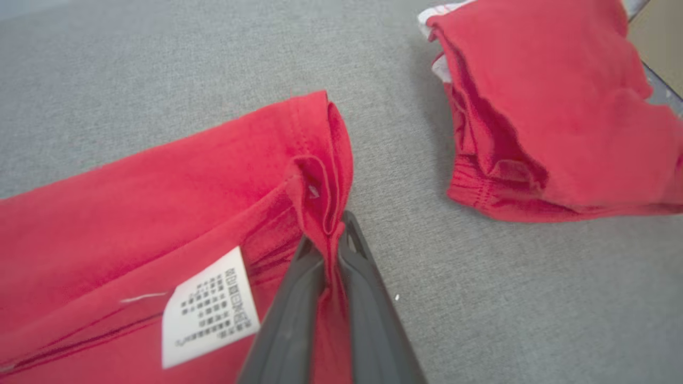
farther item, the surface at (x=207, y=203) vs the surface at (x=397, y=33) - the surface at (x=397, y=33)
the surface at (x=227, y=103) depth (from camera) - 160 millimetres
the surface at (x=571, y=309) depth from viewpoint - 129 millimetres
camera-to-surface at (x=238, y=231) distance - 123 millimetres
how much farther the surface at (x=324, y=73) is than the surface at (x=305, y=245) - 83 millimetres
